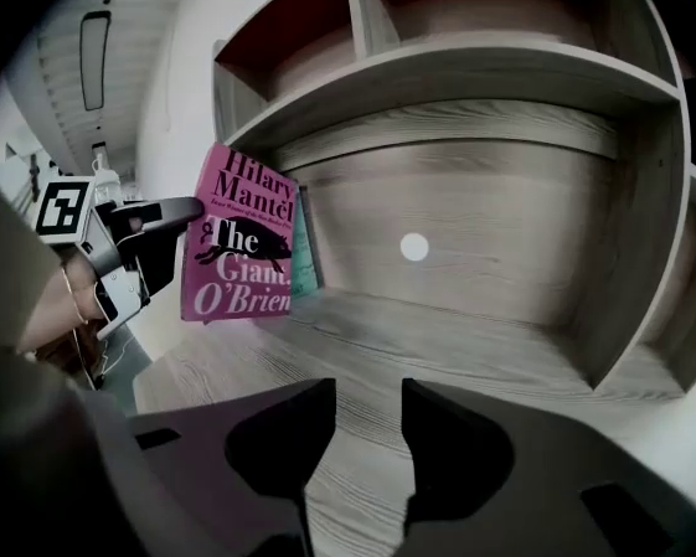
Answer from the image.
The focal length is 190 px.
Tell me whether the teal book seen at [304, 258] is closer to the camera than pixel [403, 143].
No.
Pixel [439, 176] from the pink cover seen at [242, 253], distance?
I get 311mm.
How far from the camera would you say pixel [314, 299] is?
Depth: 410mm.
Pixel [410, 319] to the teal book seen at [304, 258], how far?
About 257mm.
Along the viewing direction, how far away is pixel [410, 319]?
The camera is 303mm from pixel [410, 319].
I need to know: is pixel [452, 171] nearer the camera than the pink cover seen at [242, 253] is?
Yes.
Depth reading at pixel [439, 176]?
234mm from the camera.
